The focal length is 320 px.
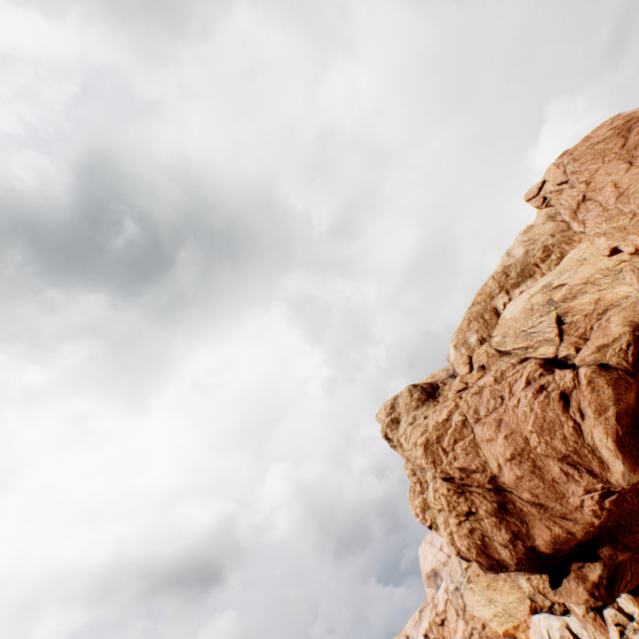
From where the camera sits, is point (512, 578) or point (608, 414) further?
point (512, 578)

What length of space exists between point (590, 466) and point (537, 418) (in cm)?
362

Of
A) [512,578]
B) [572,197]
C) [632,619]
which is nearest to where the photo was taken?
[572,197]

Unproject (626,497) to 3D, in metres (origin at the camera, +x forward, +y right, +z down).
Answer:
(19.00, 18.26, 10.60)

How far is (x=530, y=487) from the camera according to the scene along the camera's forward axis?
72.1 feet

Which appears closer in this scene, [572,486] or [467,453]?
[572,486]

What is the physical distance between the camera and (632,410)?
1928cm

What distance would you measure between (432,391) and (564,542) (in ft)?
64.7

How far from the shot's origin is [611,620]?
1665 inches

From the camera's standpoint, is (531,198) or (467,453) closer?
(467,453)

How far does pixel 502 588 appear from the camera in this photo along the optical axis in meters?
62.0

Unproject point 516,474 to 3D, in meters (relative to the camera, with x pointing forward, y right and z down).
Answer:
(22.55, 13.92, 10.96)

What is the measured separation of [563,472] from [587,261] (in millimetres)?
17852

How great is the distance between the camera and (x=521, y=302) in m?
32.0

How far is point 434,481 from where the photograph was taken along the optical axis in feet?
96.7

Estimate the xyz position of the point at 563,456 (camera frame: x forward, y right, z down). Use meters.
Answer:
(20.61, 15.75, 8.86)

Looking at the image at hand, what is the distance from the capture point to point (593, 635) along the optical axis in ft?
142

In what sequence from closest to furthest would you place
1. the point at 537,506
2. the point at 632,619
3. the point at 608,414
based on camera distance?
the point at 608,414 < the point at 537,506 < the point at 632,619

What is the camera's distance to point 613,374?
20141 mm

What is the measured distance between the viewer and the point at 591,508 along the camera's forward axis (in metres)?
19.9

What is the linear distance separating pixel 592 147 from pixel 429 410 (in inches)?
1165

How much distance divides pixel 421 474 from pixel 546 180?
34635 mm

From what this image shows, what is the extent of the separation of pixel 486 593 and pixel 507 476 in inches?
2532
